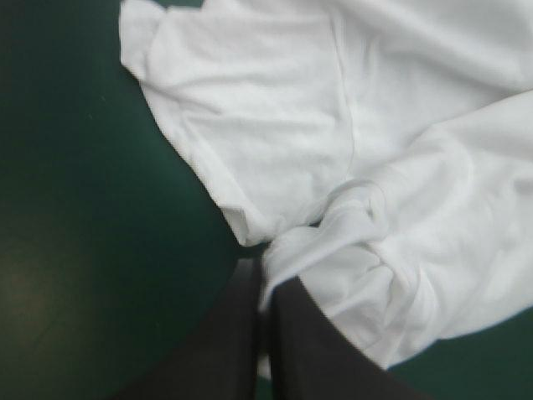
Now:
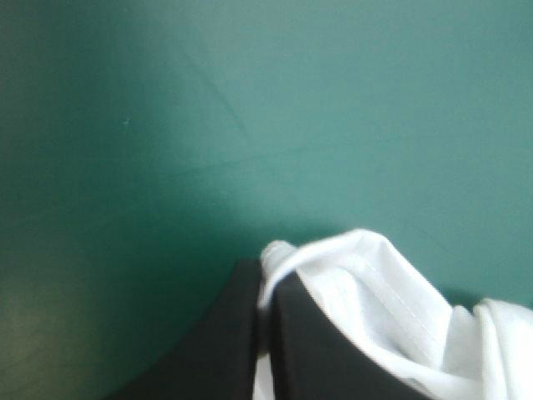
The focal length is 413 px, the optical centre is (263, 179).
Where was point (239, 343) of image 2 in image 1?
on the gripper
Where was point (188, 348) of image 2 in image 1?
on the gripper
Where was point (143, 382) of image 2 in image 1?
on the gripper
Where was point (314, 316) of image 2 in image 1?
on the gripper
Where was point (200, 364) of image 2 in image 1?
on the gripper
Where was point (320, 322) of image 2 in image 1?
on the gripper
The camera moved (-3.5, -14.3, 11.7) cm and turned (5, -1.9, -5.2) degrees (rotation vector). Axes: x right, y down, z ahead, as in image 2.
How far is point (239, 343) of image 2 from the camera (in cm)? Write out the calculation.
Same point in image 1: it moves with the camera, so can't triangulate
Depth by eye ~ 7.5 cm
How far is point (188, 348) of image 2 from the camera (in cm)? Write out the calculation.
Same point in image 1: it moves with the camera, so can't triangulate
Depth by eye ~ 7.4 cm
